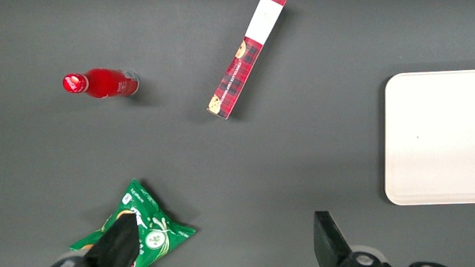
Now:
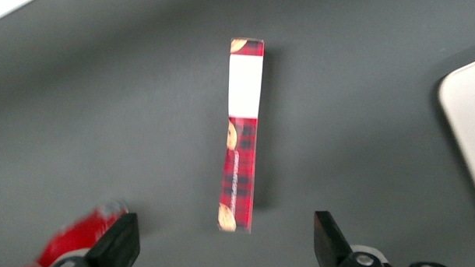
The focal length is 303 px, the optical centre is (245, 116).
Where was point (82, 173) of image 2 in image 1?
[116, 42]
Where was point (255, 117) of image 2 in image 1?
[262, 44]
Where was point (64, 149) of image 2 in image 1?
[109, 19]
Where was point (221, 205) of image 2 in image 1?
[215, 95]
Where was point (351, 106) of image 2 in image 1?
[326, 70]
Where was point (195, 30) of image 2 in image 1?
out of view
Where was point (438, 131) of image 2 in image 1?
[375, 110]
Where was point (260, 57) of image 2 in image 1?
[281, 6]
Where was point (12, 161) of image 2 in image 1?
[65, 12]
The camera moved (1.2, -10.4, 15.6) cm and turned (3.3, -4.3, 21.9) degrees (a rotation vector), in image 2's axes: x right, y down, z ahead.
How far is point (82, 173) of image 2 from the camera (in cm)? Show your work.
Match in image 1: (116, 42)
Lens distortion: small
Without the rotation = (116, 42) rotated by (-3.3, 4.3, -21.9) degrees = (128, 109)
Disparity in y = 109 - 173 = -64 px
Pixels from centre = 109 - 116 = -7 px
Depth = (focal length * move down - pixels from centre * move ahead) / disparity = (303 * (-10.4) - (-7) * 15.6) / (-64) = (-3151.2 - (-109.2)) / (-64) = -3042 / (-64) = 47.5 cm
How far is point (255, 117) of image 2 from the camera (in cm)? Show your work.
Match in image 1: (262, 44)
Lens distortion: small
Without the rotation = (262, 44) rotated by (-3.3, 4.3, -21.9) degrees = (259, 56)
Disparity in y = 56 - 117 = -61 px
Pixels from centre = 56 - 116 = -60 px
Depth = (focal length * move down - pixels from centre * move ahead) / disparity = (303 * (-10.4) - (-60) * 15.6) / (-61) = (-3151.2 - (-936)) / (-61) = -2215.2 / (-61) = 36.3 cm
